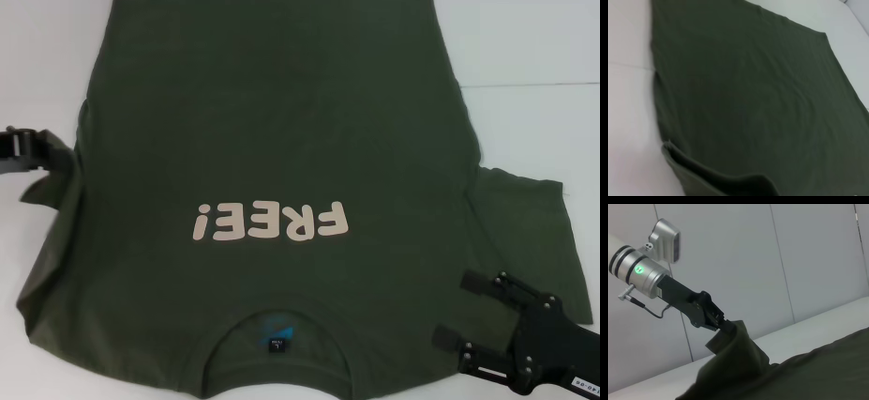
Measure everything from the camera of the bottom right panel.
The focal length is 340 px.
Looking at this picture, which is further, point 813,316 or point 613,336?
point 813,316

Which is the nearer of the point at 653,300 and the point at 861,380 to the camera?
the point at 861,380

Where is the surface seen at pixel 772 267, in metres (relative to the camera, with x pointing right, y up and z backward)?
(0.112, 0.115, -1.095)

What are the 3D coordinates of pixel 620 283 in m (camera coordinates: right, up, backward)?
(-0.297, 0.048, -0.851)

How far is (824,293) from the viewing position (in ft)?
3.957

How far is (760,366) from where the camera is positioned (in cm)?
63.5

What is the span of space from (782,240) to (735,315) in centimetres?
30.9

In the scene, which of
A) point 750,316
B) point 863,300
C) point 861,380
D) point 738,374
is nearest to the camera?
point 861,380

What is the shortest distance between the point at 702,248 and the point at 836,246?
53.4 cm

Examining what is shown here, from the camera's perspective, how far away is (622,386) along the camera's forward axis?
844 mm

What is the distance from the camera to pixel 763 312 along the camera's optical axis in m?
1.071

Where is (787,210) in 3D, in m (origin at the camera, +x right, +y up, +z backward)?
(0.165, 0.309, -1.128)

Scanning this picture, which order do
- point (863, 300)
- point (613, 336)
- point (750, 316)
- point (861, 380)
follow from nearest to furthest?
point (861, 380), point (613, 336), point (750, 316), point (863, 300)

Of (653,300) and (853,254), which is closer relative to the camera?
(653,300)

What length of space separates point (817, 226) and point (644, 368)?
749 millimetres

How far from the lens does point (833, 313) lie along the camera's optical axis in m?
1.132

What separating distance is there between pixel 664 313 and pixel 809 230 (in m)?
0.595

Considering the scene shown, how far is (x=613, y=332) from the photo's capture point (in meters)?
0.841

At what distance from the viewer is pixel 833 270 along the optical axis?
4.024 ft

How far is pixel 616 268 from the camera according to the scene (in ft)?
1.949

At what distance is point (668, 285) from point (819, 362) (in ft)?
1.072

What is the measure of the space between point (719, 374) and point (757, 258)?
54.4cm

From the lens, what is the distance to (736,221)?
3.377 feet
